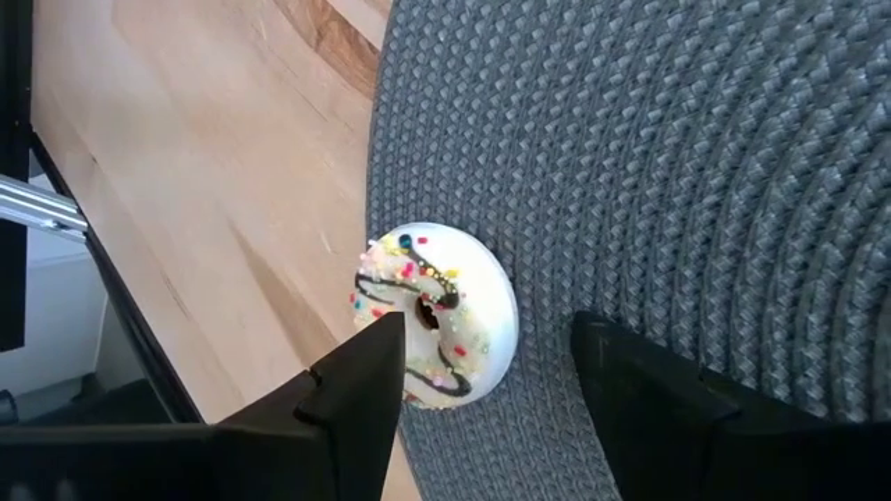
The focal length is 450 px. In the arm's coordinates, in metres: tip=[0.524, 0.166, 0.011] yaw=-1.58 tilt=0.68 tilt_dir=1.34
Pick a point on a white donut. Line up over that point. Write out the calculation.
White donut: at (432, 276)
Spot straight below the gripper: (497, 327)
Gap right in the image ≈ -0.017 m
Gap up in the image ≈ 0.011 m
Image right, in the arm's axes = (cos(yaw), sin(yaw)) = (cos(-1.58), sin(-1.58)) = (-0.009, -1.000)
Image up, in the arm's axes = (-sin(yaw), cos(yaw)) = (1.000, -0.009)
Move = gap right · image right + gap up · image up = -0.017 · (-0.009, -1.000) + 0.011 · (1.000, -0.009) = (0.011, 0.017) m
Target = tip + move = (0.524, 0.166) + (0.011, 0.017) = (0.535, 0.183) m
Length of the move = √(0.011² + 0.017²) = 0.02025 m
Lined up before moving (within 0.02 m)? 0.02025 ≥ 0.02, so no
